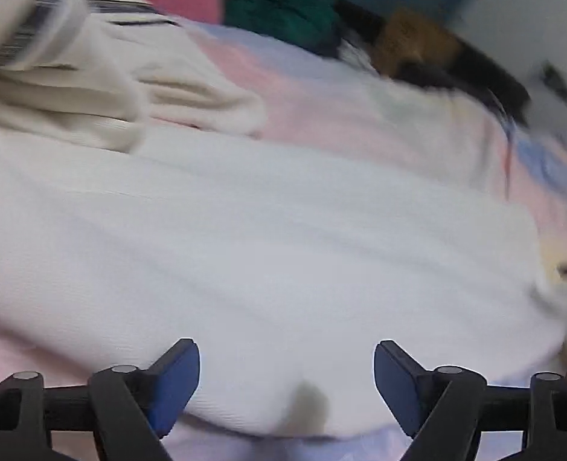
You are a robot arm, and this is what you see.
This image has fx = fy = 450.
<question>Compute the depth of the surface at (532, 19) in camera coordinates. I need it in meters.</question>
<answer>Roughly 1.633 meters.</answer>
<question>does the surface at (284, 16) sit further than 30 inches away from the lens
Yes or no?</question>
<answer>yes</answer>
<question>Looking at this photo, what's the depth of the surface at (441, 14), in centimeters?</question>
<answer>About 167.3 centimeters from the camera.</answer>
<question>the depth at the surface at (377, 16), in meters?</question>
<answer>About 1.577 meters.</answer>
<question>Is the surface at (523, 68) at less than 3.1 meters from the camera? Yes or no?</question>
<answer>yes</answer>
